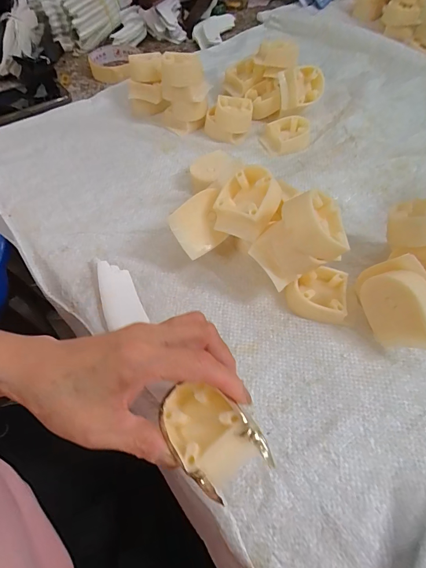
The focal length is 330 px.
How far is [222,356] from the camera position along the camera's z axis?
208mm

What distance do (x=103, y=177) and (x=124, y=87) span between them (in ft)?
0.645

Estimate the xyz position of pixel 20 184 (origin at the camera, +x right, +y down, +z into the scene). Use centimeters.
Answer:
(-23.0, -11.8, 39.3)

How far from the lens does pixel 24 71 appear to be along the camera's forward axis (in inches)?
20.35

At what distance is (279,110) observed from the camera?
457 mm

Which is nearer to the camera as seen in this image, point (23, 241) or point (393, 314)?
point (393, 314)

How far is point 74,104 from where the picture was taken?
0.490m

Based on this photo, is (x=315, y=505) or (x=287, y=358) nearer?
(x=315, y=505)

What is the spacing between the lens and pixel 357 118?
0.445 metres

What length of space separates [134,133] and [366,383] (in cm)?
41.1

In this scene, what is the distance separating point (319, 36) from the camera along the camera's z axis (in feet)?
1.846

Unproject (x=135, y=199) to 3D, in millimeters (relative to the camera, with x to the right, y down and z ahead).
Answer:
(-89, -98, 379)

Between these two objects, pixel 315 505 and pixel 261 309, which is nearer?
pixel 315 505

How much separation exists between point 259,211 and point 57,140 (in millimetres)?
325

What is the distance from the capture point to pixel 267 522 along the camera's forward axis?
0.214 m

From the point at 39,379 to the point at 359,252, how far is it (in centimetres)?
30.4

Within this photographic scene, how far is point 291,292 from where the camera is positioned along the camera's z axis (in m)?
0.291

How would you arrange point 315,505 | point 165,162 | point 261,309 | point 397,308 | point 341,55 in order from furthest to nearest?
point 341,55 → point 165,162 → point 261,309 → point 397,308 → point 315,505

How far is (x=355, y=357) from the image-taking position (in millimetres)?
273

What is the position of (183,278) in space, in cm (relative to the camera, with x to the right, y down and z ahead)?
(-2.8, -0.5, 32.1)

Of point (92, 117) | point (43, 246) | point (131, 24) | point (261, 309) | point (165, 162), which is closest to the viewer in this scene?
point (261, 309)

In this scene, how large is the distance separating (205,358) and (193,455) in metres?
0.056

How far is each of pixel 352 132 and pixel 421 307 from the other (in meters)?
0.280
